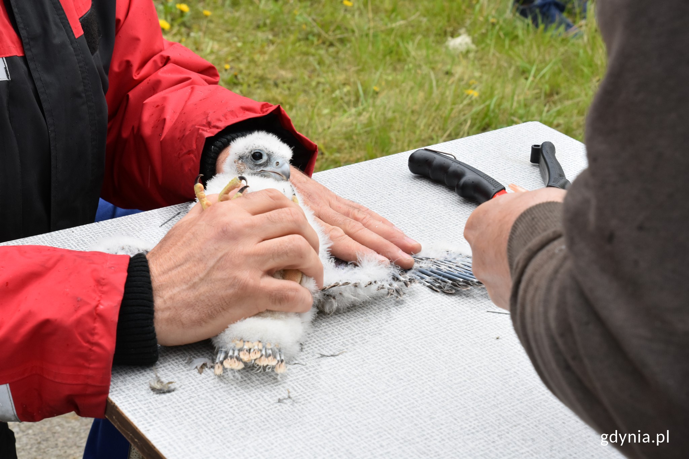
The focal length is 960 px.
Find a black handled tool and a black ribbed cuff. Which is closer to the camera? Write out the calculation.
Black handled tool: at (455, 174), depth ≈ 111.7 cm
Black ribbed cuff: at (137, 318), depth ≈ 81.0 cm
Comparison: 81.0 < 111.7
Closer to the camera: black ribbed cuff
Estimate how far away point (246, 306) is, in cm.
82.9
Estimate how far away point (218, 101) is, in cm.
107.5
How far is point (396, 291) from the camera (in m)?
0.925
